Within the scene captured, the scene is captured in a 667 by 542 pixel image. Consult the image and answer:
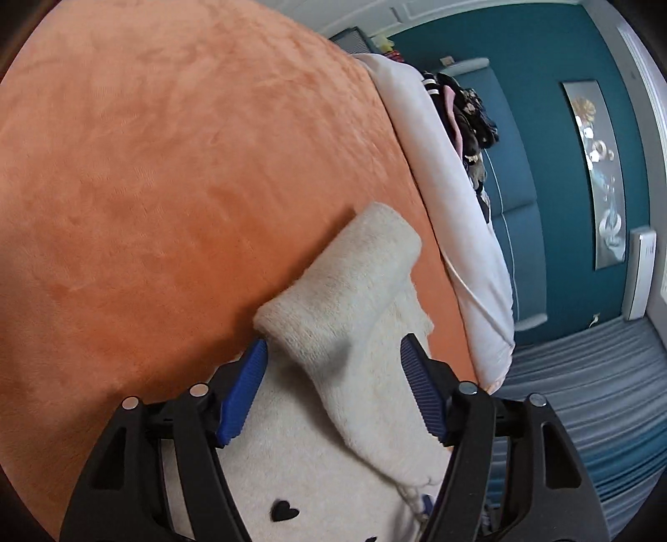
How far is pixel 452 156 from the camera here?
61.6cm

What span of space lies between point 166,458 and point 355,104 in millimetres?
480

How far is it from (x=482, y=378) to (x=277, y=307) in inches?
58.42

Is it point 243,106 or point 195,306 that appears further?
point 243,106

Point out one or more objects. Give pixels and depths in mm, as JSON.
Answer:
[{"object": "teal headboard", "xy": [517, 175], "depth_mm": 1255}, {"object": "white duvet", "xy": [450, 209], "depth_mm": 667}]

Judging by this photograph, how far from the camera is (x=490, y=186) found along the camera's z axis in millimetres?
1329

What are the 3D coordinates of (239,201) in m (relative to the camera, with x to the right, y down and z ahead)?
(-0.055, -0.040, 0.136)

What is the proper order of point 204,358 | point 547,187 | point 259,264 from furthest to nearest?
1. point 547,187
2. point 259,264
3. point 204,358

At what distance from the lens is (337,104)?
0.297 m

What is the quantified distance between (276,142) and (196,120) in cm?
7.1

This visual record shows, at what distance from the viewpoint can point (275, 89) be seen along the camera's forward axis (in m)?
0.184

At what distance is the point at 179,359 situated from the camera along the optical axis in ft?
0.292

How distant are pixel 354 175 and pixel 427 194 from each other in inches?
17.96

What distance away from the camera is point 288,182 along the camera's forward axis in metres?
0.178

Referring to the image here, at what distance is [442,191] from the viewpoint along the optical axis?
646 millimetres

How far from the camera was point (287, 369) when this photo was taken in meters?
0.141

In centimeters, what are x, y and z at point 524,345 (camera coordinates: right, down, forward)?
(172.4, 67.0, 181.9)

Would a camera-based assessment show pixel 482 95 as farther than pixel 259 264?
Yes
